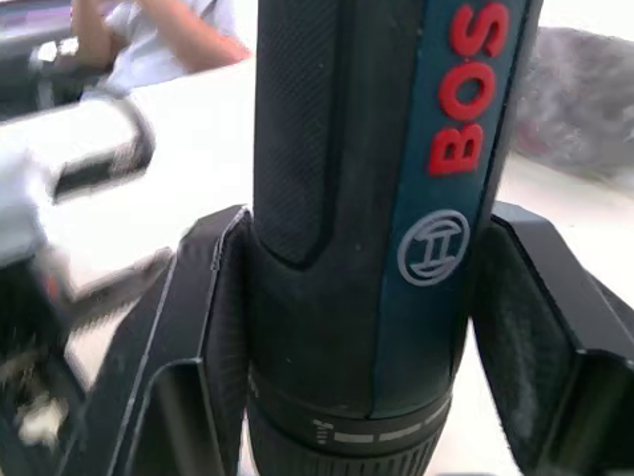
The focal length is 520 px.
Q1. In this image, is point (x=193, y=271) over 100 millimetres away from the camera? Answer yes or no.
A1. No

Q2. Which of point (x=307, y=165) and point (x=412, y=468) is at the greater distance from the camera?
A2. Point (x=412, y=468)

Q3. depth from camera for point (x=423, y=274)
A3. Around 69 millimetres

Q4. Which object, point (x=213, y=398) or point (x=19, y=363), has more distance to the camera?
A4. Point (x=19, y=363)

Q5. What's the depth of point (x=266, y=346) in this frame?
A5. Around 82 millimetres

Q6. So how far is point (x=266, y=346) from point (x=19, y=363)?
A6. Around 103 millimetres

